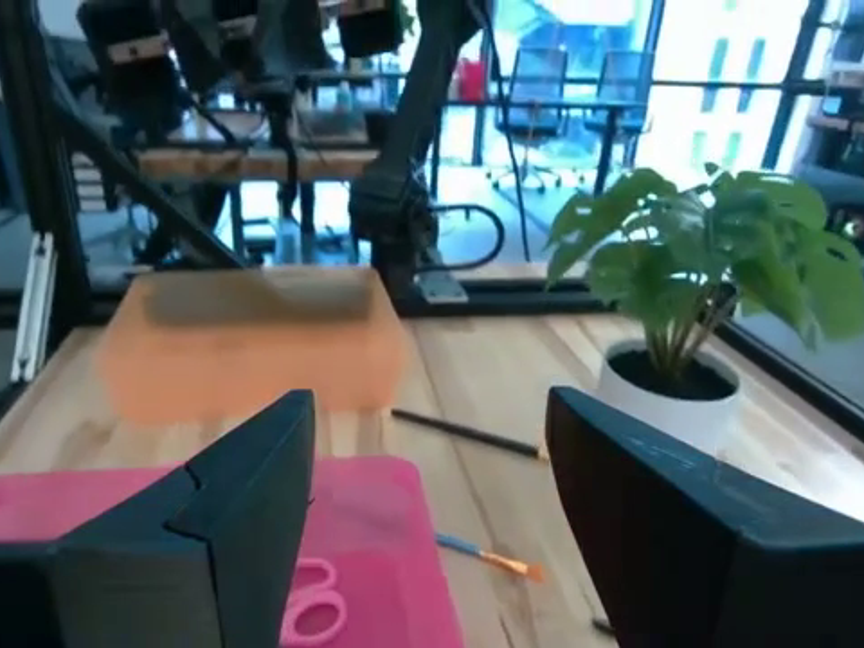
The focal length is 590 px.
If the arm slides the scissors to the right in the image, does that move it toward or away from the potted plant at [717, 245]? Toward.
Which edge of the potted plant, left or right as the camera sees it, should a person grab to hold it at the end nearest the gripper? Left.
